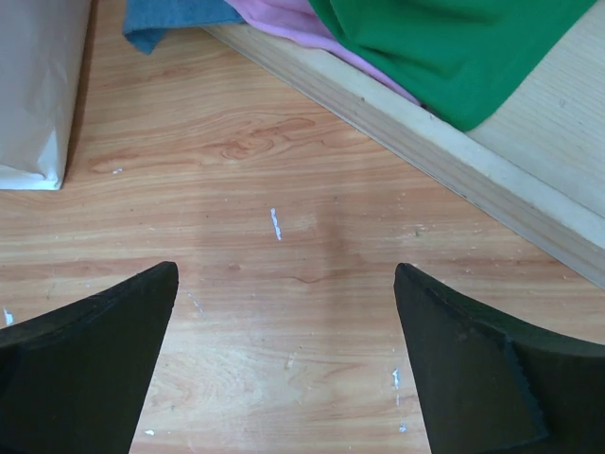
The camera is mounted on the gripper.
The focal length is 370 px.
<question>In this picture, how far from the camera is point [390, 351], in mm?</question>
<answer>Roughly 260 mm.</answer>
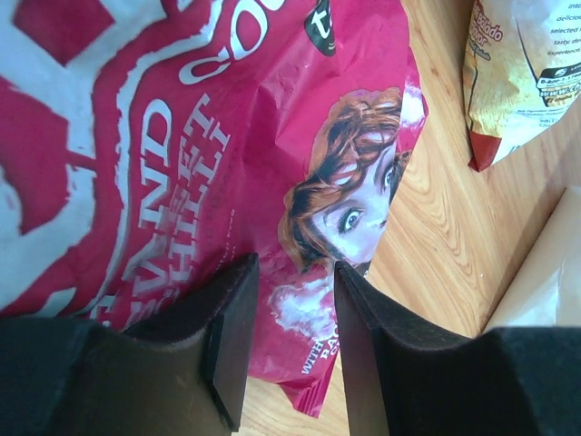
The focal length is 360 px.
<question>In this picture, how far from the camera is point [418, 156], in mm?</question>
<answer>Roughly 261 mm.</answer>
